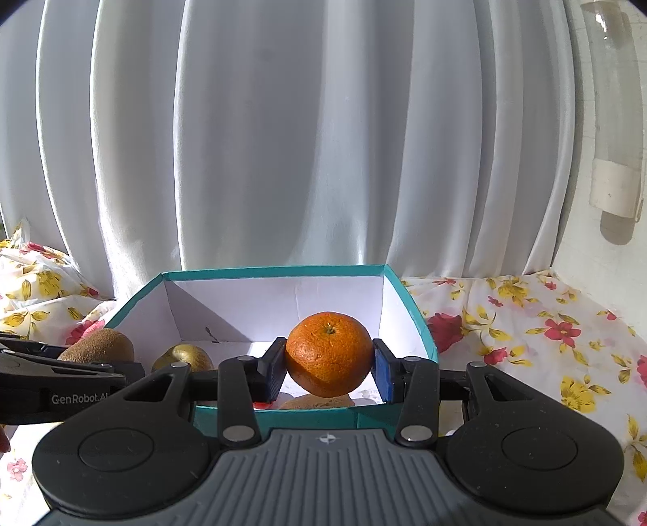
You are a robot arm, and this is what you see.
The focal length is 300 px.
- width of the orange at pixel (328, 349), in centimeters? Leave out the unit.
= 3.8
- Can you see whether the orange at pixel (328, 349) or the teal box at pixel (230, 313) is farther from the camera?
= teal box
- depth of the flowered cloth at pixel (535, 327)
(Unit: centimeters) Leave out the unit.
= 38.3
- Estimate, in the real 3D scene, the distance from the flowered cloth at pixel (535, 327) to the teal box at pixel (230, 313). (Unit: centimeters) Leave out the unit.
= 45.2
